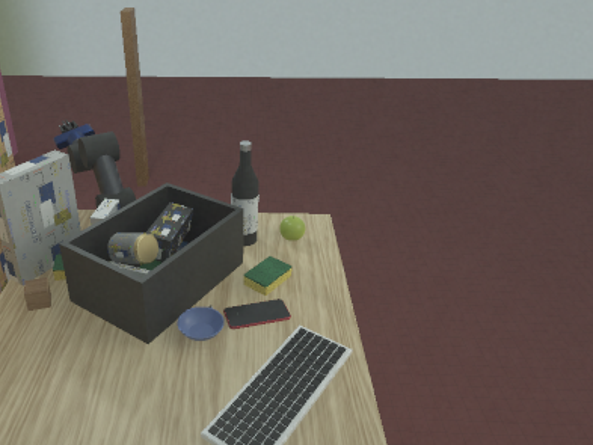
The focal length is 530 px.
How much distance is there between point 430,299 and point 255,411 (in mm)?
1756

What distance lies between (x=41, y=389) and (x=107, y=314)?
22.3cm

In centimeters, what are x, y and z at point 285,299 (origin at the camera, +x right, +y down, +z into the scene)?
(-2.8, 19.0, 132.6)

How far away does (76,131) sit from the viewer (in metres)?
1.618

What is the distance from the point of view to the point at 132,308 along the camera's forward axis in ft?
3.688

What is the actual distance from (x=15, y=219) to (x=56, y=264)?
16.8cm

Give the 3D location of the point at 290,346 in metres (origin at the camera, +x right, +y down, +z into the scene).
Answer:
(-0.015, 0.268, 1.164)

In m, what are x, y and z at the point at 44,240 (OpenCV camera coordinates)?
(-0.652, 0.048, 1.307)

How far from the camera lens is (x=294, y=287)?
53.92 inches

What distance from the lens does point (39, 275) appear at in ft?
4.353

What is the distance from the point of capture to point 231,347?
1168 millimetres

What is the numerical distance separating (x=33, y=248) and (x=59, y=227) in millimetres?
90

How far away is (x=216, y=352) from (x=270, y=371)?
0.135 m

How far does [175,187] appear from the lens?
143.4 centimetres

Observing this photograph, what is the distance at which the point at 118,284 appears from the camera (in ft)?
3.645

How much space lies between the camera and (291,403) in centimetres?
103.3

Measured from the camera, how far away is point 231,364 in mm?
1126
